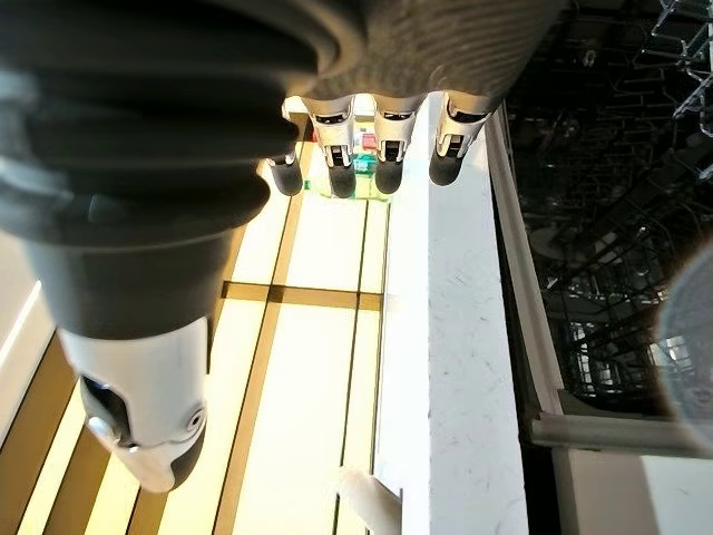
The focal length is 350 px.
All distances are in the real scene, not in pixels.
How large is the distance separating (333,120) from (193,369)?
105 mm

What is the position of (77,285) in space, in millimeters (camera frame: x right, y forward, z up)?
(-51, 69, 0)

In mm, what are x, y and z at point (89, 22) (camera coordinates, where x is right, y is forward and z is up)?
(-32, 45, 34)

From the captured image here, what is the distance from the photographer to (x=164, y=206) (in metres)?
0.062

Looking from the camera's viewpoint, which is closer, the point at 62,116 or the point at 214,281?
the point at 62,116

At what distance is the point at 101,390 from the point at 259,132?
7.6 cm

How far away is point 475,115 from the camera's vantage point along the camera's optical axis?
4.55 inches

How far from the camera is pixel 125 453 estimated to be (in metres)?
0.105

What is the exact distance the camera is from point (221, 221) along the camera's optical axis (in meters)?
0.069

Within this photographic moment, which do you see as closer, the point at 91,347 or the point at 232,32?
the point at 232,32

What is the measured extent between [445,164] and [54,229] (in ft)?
0.453

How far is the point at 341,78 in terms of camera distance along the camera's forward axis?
8.8 cm

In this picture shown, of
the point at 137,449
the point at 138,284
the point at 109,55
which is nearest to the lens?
the point at 109,55

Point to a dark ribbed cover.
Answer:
(135, 146)

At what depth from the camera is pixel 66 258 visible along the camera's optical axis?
6.4 centimetres

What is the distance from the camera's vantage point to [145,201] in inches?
2.39

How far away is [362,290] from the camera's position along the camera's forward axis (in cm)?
87.7
